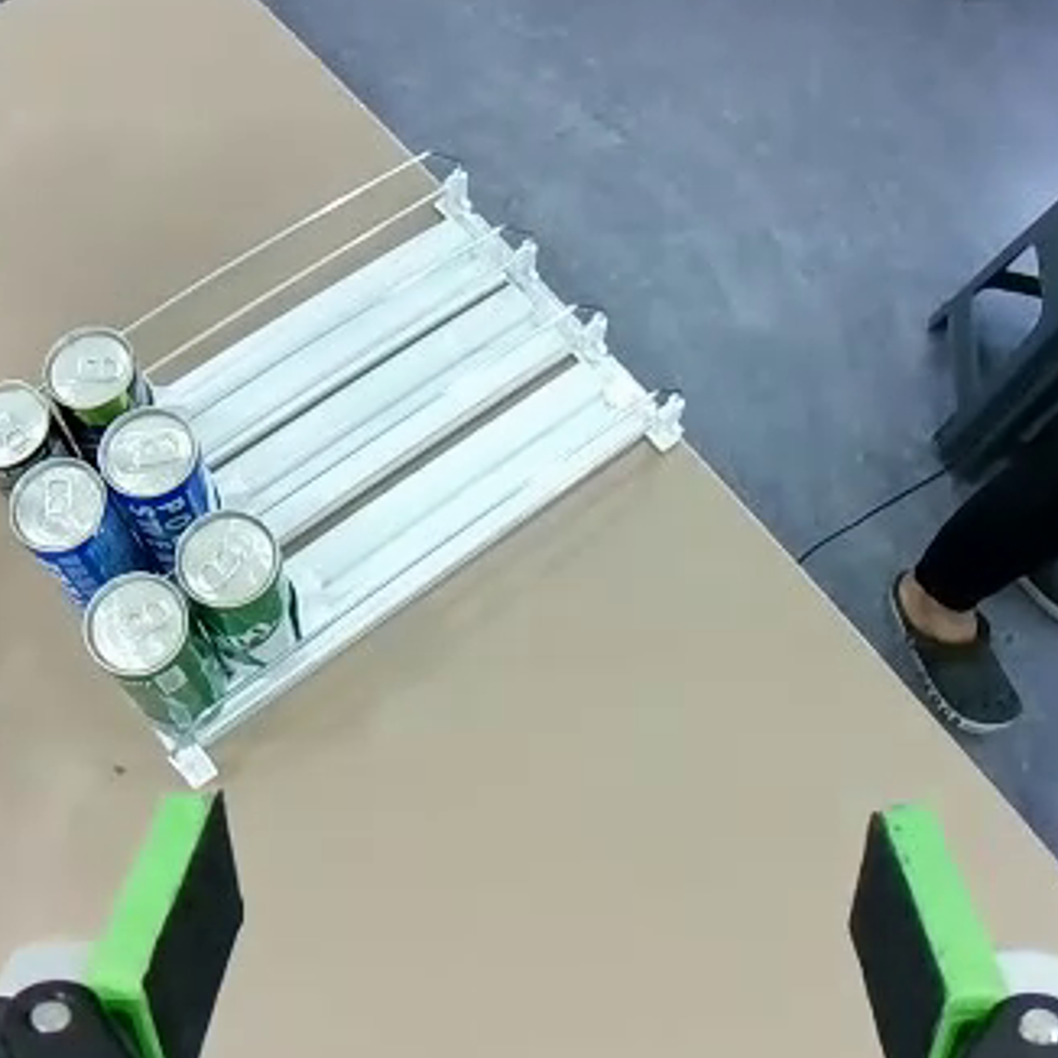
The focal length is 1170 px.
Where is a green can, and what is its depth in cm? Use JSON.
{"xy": [228, 563], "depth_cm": 55.5}
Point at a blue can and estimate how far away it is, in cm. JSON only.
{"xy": [150, 459], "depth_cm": 57.2}
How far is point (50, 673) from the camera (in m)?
0.663
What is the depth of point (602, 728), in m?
0.680
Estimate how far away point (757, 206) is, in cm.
197.6
